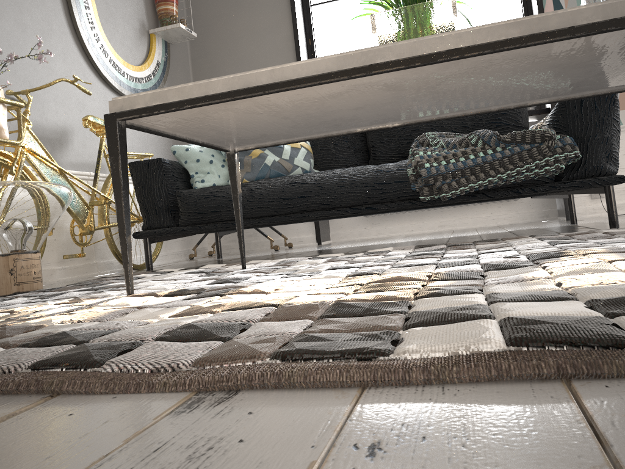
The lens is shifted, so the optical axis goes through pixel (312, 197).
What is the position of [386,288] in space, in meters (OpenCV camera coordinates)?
(0.13, 0.16, 0.93)

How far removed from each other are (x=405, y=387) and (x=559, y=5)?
13.2 ft

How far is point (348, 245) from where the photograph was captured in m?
3.41

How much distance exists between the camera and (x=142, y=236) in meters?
2.72

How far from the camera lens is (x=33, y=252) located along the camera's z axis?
205cm

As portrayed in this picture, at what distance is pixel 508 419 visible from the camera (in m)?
0.35

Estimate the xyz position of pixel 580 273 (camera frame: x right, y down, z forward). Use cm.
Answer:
(41, 12, 83)

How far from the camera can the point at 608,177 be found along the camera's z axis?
85.1 inches

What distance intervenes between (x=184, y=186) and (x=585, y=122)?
6.33 feet

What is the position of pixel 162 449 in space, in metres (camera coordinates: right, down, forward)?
(-0.10, 0.17, 0.37)

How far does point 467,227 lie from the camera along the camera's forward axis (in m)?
4.16

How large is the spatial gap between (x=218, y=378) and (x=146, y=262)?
93.6 inches

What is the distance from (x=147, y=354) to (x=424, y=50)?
82cm

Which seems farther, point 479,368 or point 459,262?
point 459,262

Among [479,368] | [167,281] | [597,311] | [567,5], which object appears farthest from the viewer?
[567,5]

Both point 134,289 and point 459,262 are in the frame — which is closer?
point 459,262

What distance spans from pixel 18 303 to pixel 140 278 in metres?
0.59

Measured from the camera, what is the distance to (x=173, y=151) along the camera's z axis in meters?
2.88

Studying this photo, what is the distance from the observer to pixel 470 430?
342mm

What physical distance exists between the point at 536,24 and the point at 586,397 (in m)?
0.87

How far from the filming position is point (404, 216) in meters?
4.33

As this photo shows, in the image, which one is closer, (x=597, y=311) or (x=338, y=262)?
(x=597, y=311)

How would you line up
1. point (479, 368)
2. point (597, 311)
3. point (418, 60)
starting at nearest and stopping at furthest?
point (479, 368) → point (597, 311) → point (418, 60)
